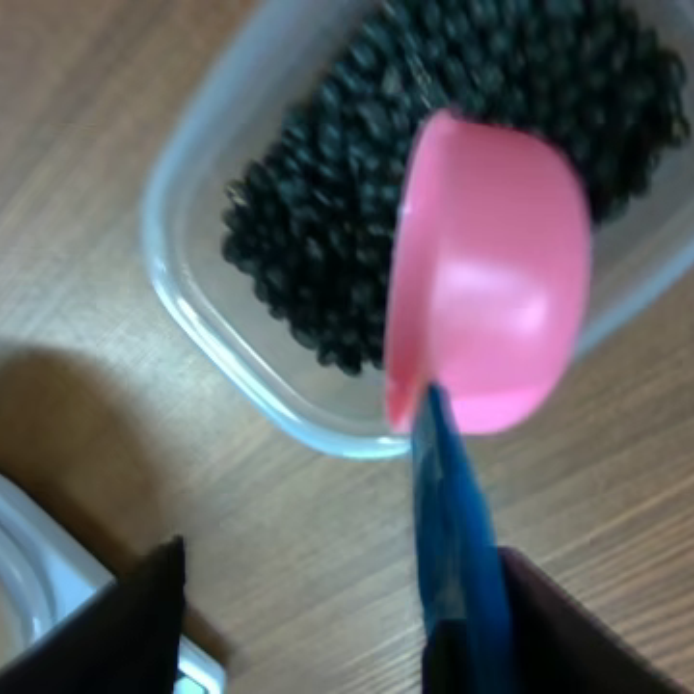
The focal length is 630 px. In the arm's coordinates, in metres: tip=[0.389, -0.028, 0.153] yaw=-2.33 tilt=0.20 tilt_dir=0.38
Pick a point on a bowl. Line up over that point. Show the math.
Bowl: at (324, 403)
Going straight down, the gripper lands at: (416, 297)
Gap right in the image ~ -0.023 m
Gap up in the image ~ -0.021 m
Image right, in the arm's axes = (cos(yaw), sin(yaw)) = (cos(-2.33), sin(-2.33)) = (-0.688, -0.725)
Image up, in the arm's axes = (-sin(yaw), cos(yaw)) = (0.725, -0.688)
Move = gap right * image right + gap up * image up = -0.023 * (-0.688, -0.725) + (-0.021) * (0.725, -0.688) = (0.001, 0.031) m
Goal = tip + move = (0.389, -0.028) + (0.001, 0.031) = (0.390, 0.003) m
Distance to move = sqrt(0.001**2 + 0.031**2) = 0.031 m
Lined up before moving (within 0.02 m)? 0.031 >= 0.02, so no
